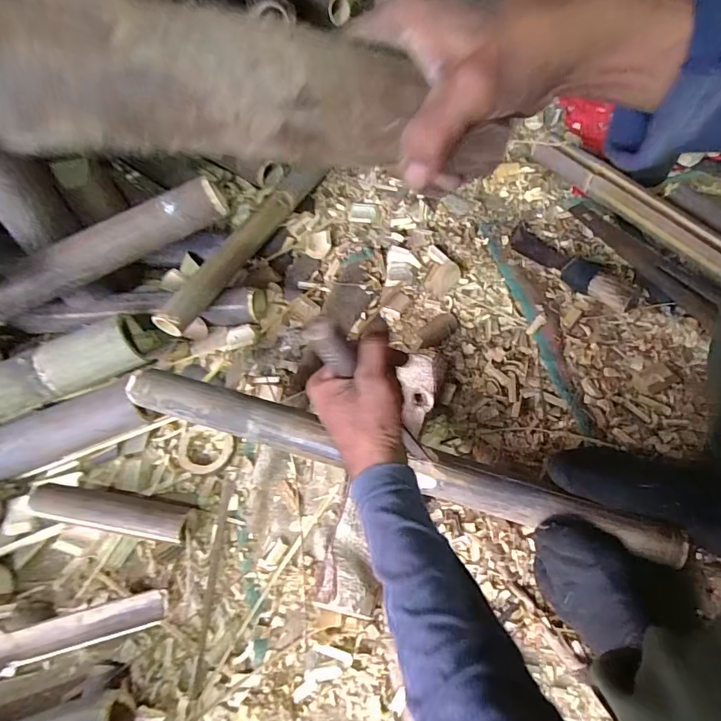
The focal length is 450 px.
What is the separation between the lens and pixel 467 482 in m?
0.497

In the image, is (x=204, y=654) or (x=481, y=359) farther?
(x=481, y=359)

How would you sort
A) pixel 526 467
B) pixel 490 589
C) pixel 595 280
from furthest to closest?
pixel 595 280
pixel 526 467
pixel 490 589

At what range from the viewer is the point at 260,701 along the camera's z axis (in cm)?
49.8

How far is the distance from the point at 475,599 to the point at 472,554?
0.760 ft

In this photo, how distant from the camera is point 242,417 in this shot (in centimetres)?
54.8

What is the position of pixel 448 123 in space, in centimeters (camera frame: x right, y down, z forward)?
(4.6, -11.8, 22.4)

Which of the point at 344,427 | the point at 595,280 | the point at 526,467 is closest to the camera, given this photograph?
the point at 344,427

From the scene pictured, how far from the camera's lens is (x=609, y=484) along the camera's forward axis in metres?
0.472

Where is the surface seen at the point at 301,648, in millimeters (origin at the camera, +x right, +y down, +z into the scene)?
(-61, 321, 515)

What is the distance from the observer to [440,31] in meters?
0.225

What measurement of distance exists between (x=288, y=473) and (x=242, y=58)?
49.7 centimetres

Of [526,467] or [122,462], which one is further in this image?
[122,462]

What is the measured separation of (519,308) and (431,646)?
1.706 ft

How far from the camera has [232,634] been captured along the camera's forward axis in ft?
1.767

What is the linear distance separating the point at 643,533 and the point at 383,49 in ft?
1.674

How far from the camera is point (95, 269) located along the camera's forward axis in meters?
0.643

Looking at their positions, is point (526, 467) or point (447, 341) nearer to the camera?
point (526, 467)

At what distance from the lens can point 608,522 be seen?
465 millimetres

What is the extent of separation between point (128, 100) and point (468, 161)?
0.560 feet

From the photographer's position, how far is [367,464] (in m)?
0.338

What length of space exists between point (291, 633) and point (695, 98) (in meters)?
0.605

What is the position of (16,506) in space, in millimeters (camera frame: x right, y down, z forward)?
(-437, 191, 652)
